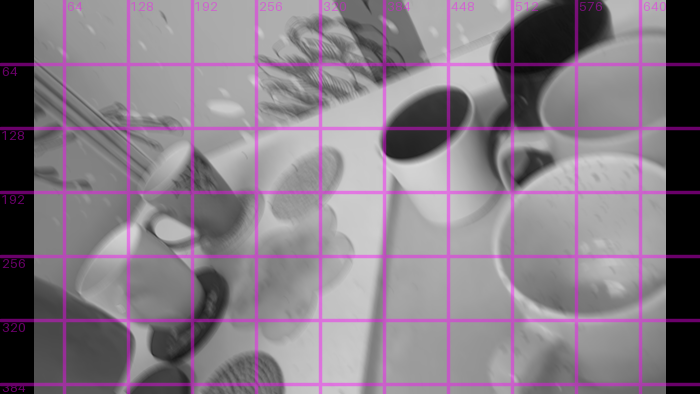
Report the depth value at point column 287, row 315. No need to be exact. 42 cm
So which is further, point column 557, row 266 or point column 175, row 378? point column 175, row 378
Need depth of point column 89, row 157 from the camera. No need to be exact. 86 cm
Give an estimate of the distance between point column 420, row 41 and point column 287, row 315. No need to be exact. 39 cm
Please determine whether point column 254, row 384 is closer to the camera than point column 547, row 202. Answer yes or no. no
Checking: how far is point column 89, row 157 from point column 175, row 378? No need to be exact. 58 cm
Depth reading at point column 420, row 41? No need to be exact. 59 cm
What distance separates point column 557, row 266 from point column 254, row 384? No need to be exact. 28 cm
